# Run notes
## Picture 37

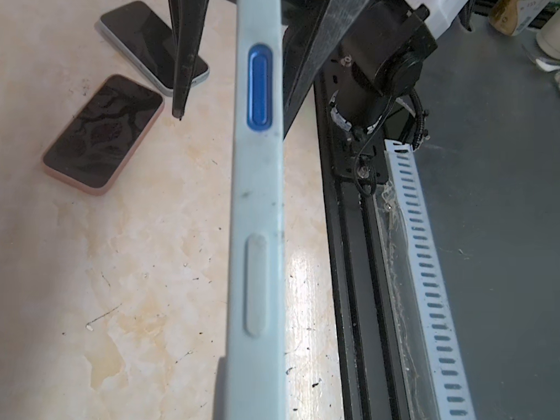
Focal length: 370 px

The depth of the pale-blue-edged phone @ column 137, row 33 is 48.2 centimeters.
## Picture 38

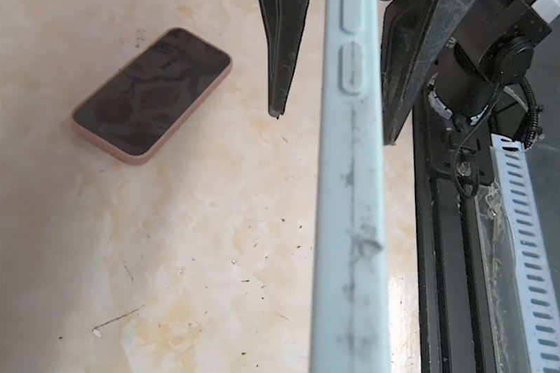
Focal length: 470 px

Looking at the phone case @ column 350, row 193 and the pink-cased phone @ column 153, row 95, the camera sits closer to the phone case.
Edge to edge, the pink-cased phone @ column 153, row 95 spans 7.8 centimeters.
